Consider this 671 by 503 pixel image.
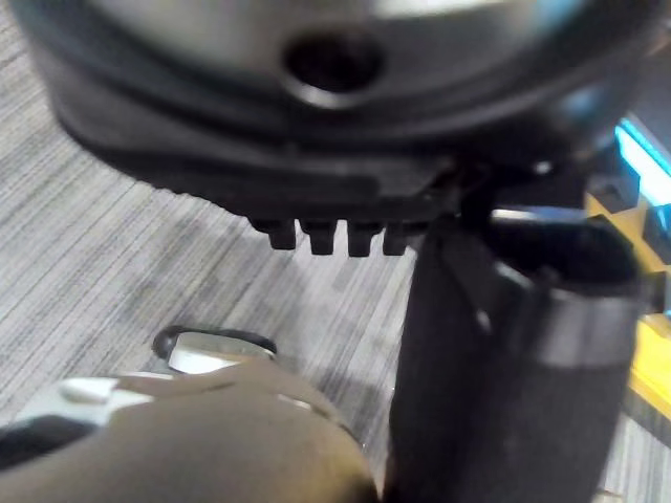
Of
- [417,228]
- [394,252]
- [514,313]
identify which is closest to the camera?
[514,313]

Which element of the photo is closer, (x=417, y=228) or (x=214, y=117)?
(x=214, y=117)

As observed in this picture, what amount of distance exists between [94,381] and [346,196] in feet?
0.219

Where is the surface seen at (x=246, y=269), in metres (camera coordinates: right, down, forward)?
(-0.209, 0.003, 0.632)

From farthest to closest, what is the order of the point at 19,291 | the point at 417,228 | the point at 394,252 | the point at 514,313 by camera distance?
1. the point at 19,291
2. the point at 394,252
3. the point at 417,228
4. the point at 514,313

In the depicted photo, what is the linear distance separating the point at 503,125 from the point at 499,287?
2.6 centimetres

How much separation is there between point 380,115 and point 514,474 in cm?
5.9

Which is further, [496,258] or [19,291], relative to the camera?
[19,291]

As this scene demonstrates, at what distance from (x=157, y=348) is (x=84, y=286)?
16.3 centimetres

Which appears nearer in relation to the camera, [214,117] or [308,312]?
[214,117]

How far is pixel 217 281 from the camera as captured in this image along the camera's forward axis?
609mm

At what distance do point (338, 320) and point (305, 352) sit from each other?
0.098 m

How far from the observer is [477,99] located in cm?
4.7

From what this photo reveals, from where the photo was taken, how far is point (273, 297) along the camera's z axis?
2.117 ft

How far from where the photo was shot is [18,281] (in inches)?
19.57

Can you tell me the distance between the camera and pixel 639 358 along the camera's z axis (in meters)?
0.768

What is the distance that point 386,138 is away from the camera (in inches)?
1.95

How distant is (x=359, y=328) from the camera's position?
2.336 feet

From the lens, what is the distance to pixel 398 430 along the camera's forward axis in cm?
6.3

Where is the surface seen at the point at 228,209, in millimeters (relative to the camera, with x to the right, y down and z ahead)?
(-28, -14, 72)

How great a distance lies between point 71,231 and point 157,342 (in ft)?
0.793

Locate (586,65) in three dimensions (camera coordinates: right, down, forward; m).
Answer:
(0.032, -0.028, 0.042)

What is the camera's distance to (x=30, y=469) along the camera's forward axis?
61mm
